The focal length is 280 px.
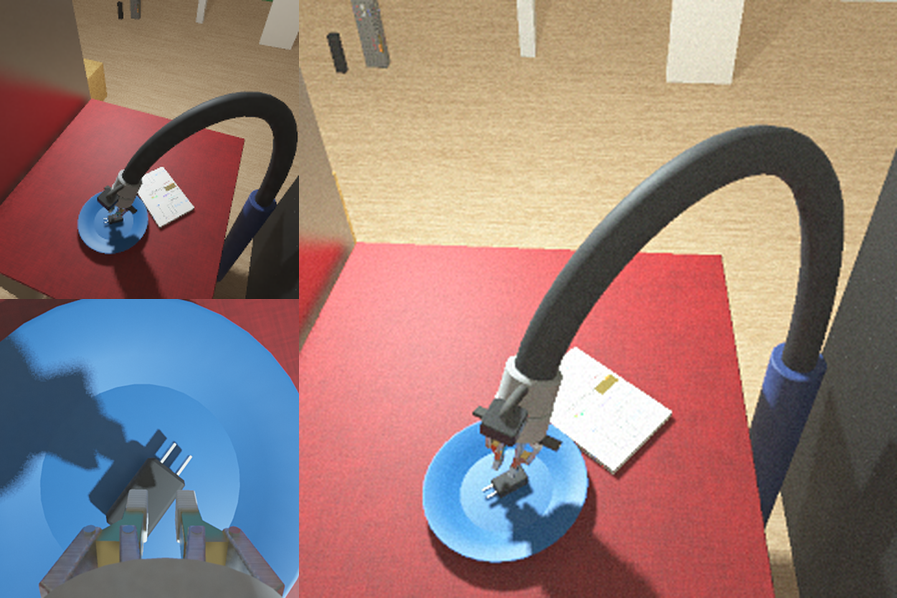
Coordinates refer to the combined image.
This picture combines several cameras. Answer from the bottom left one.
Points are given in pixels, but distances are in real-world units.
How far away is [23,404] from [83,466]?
4.9 centimetres

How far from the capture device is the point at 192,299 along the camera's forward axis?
191mm

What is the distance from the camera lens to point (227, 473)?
0.190 metres

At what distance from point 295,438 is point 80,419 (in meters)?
0.138

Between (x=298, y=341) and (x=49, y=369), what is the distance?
17.3cm

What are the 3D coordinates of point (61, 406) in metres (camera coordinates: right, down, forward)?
(-0.053, -0.025, 0.173)

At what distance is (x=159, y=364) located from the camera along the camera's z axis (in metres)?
0.179

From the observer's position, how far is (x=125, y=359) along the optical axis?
175 mm

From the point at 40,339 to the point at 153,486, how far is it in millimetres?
103

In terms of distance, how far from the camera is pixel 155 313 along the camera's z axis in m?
0.167

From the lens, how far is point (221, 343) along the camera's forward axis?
17.4cm

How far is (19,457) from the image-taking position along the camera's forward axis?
0.168 m

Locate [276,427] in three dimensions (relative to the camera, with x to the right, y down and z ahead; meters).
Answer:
(0.084, -0.014, 0.183)

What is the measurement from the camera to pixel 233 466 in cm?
19.0
